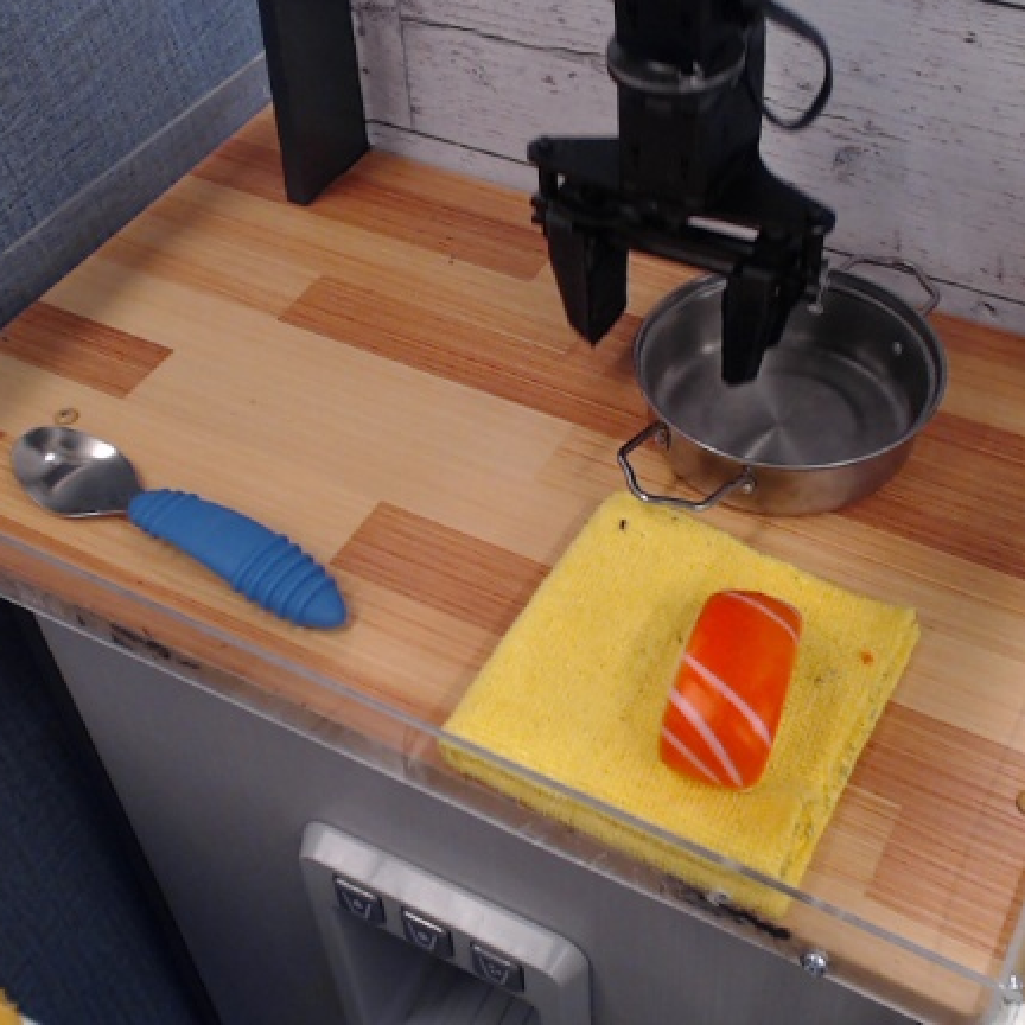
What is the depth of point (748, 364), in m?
0.462
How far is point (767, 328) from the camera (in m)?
0.449
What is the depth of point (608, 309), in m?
0.497
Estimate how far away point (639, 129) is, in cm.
42.4
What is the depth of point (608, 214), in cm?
46.4
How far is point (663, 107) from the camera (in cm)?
41.4
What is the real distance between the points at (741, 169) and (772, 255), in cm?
3.0
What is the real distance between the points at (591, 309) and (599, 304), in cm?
0.5
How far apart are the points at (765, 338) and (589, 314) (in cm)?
6.4
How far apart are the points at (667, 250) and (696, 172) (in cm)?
3.9
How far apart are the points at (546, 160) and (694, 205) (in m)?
0.054
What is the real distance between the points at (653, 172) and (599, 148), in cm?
3.4
